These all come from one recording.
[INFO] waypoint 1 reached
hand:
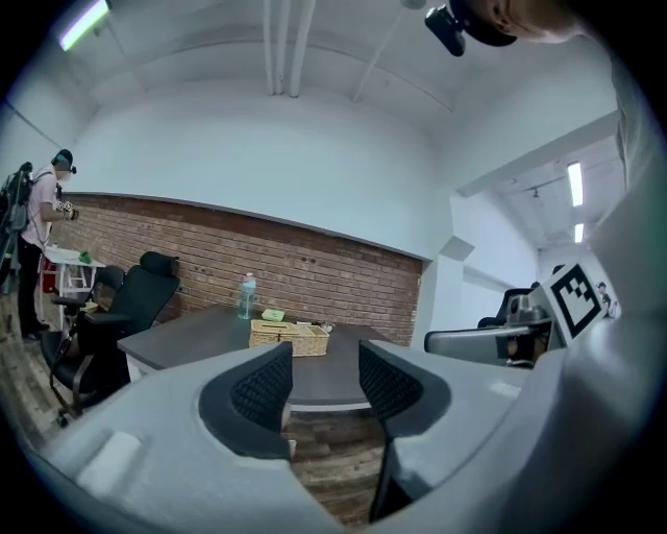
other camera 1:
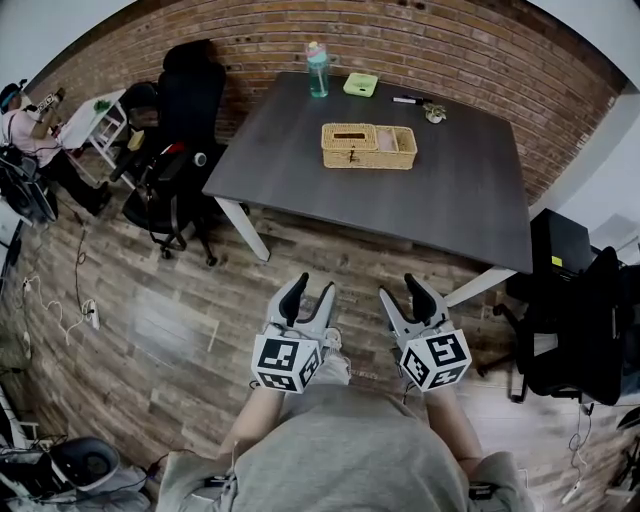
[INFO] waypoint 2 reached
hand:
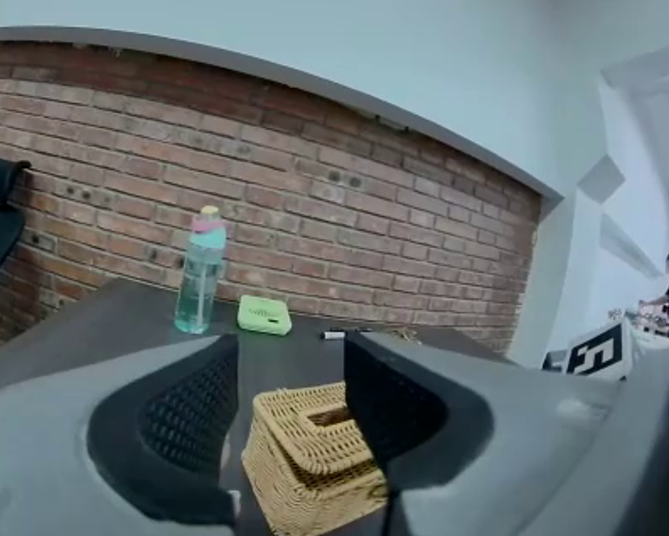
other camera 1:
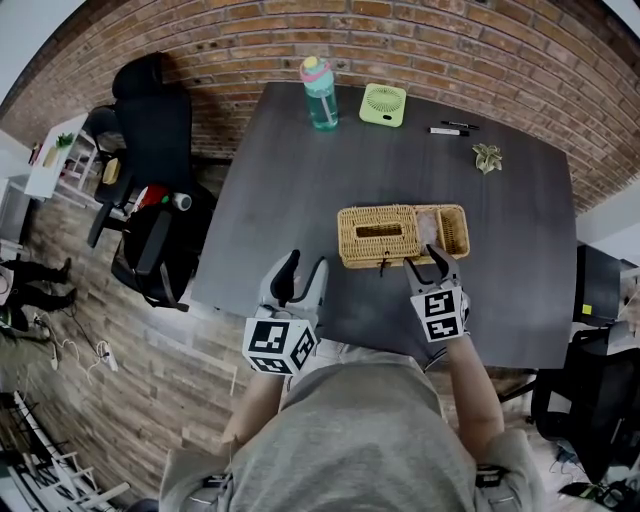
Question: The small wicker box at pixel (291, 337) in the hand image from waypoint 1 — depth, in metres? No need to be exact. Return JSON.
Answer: {"answer_m": 0.55}

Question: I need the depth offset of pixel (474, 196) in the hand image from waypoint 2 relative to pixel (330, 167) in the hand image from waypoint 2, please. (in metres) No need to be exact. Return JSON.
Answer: {"answer_m": 0.22}

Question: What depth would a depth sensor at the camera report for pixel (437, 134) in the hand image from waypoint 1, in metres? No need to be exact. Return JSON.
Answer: {"answer_m": 1.53}

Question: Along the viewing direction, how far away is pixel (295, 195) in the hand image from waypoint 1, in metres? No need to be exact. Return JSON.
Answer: {"answer_m": 1.06}

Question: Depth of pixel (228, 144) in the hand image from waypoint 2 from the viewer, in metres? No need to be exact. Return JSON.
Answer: {"answer_m": 0.63}

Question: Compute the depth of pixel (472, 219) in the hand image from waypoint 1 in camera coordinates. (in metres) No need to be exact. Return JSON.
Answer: {"answer_m": 1.29}

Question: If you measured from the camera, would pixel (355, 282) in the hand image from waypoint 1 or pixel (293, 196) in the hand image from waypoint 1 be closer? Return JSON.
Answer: {"answer": "pixel (293, 196) in the hand image from waypoint 1"}

